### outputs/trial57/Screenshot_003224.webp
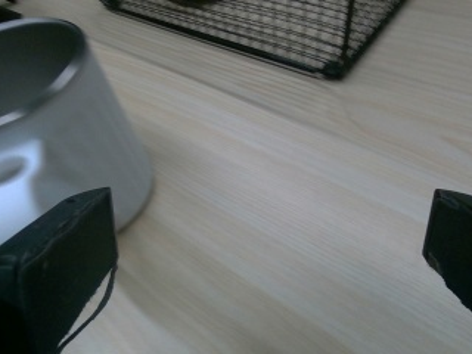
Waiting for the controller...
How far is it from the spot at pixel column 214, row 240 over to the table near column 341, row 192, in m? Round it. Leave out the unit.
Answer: 0.08
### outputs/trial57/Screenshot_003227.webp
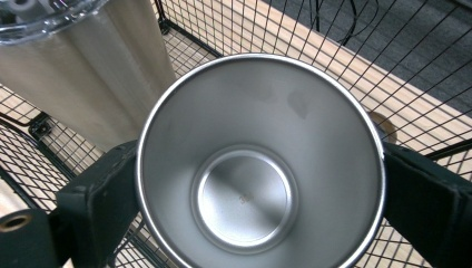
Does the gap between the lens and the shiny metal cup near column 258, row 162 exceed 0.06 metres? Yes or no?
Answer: yes
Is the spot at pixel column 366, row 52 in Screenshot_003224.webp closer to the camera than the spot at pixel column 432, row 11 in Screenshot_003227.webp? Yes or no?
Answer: yes
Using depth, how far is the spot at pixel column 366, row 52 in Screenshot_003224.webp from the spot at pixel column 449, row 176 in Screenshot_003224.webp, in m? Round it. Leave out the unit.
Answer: 0.14
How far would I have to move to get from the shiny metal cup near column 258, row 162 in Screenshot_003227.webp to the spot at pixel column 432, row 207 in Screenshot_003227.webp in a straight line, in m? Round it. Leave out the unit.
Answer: 0.08
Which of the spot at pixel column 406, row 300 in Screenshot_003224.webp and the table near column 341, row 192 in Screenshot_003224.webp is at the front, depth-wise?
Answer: spot at pixel column 406, row 300 in Screenshot_003224.webp
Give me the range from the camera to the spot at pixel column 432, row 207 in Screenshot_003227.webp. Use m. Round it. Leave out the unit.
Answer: 0.07
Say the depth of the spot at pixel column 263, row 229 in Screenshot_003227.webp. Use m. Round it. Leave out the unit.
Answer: 0.11
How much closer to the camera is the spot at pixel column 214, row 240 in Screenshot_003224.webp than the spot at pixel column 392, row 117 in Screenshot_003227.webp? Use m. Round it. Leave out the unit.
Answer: 0.08
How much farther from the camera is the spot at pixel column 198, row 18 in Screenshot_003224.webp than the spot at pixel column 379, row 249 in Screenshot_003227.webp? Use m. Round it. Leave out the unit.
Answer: 0.12
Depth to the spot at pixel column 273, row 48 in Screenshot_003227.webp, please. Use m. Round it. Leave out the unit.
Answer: 0.30
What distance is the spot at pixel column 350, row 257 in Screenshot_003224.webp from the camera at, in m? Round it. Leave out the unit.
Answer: 0.17
